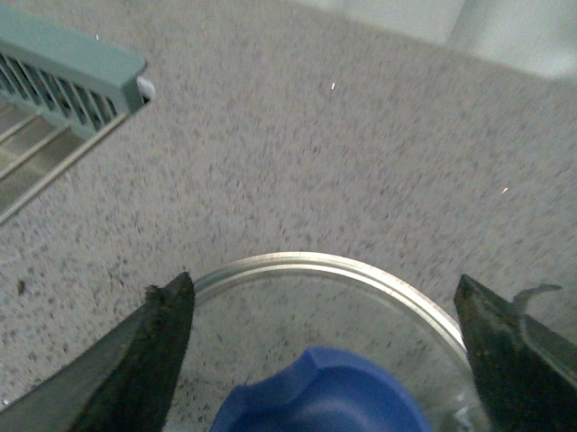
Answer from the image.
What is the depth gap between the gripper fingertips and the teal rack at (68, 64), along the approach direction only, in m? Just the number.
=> 0.208
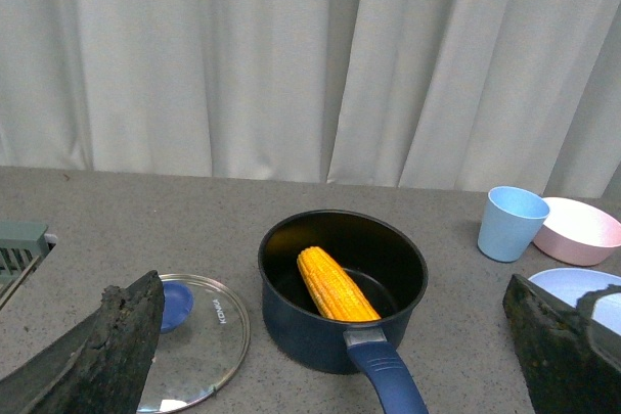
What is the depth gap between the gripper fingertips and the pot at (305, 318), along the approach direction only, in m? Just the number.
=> 0.180
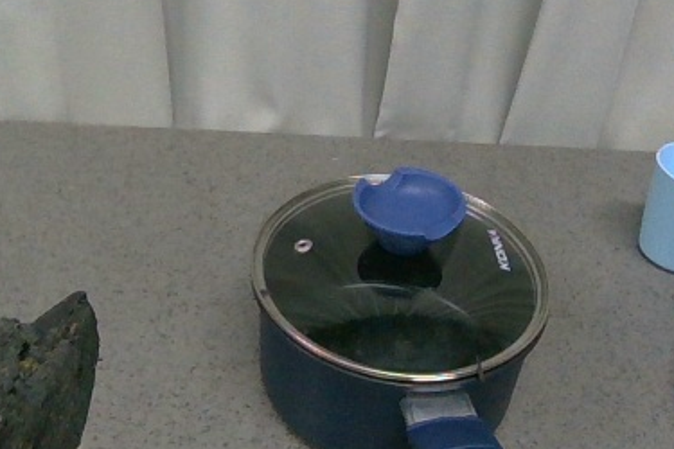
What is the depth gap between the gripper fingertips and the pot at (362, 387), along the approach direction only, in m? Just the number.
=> 0.174
